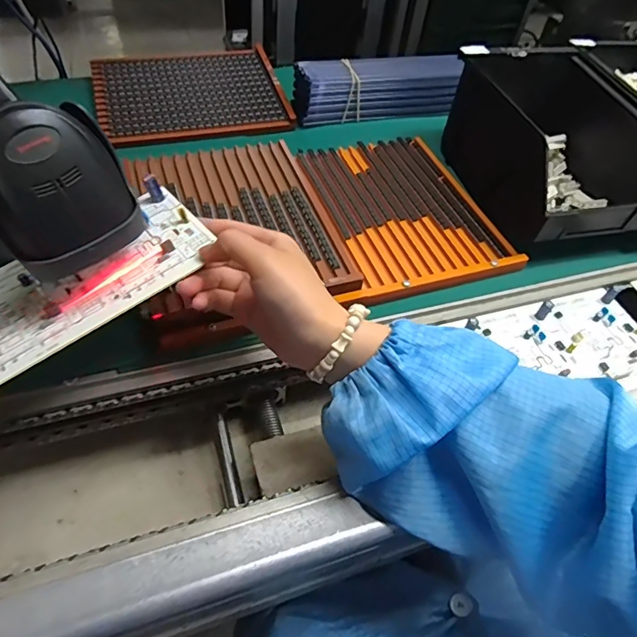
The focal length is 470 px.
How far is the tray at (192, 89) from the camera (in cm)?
62.3
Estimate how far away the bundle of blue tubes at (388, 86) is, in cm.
61.2
